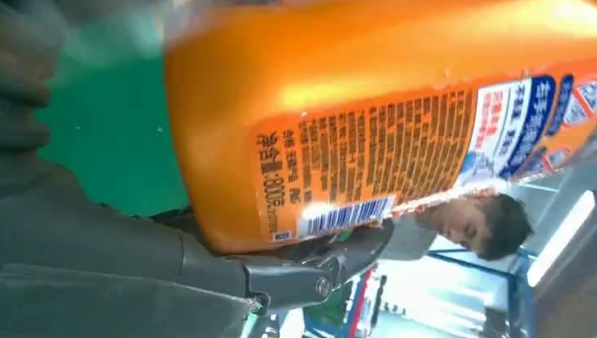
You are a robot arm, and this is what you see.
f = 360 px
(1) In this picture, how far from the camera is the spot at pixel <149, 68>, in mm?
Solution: ~349 mm
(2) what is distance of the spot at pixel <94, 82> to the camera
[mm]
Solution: ~295 mm
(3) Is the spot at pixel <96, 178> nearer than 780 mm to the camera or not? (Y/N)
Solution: Y
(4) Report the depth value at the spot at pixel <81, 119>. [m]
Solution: ~0.29 m
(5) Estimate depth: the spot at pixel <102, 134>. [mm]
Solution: ~315 mm
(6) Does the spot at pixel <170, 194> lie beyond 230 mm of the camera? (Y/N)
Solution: Y
